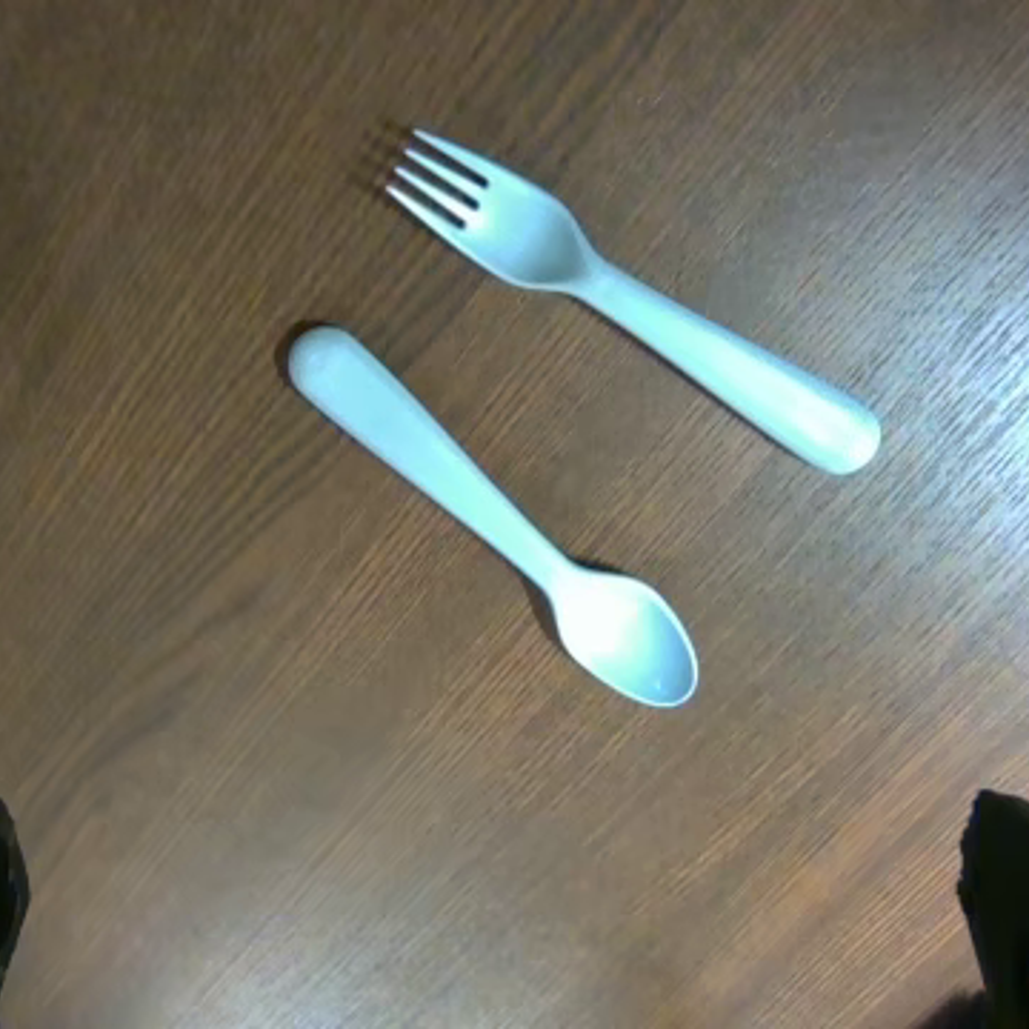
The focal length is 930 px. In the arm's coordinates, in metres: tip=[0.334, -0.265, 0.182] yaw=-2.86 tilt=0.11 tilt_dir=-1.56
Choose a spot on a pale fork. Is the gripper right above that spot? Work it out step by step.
Pale fork: at (498, 215)
Going straight down, the gripper lands at: (455, 423)
Error right in the picture ≈ 0.012 m
Error up in the picture ≈ 0.059 m
Picture right, in the arm's axes = (cos(yaw), sin(yaw)) = (cos(-2.86), sin(-2.86)) = (-0.961, -0.278)
Picture up, in the arm's axes = (-sin(yaw), cos(yaw)) = (0.278, -0.961)
Move = error right · picture right + error up · picture up = 0.012 · (-0.961, -0.278) + 0.059 · (0.278, -0.961) = (0.005, -0.060) m
Target = tip + move = (0.334, -0.265) + (0.005, -0.060) = (0.339, -0.325) m
Length of the move = √(0.005² + (-0.060)²) = 0.060 m
Lined up (within 0.02 m)? 0.060 ≥ 0.02, so no
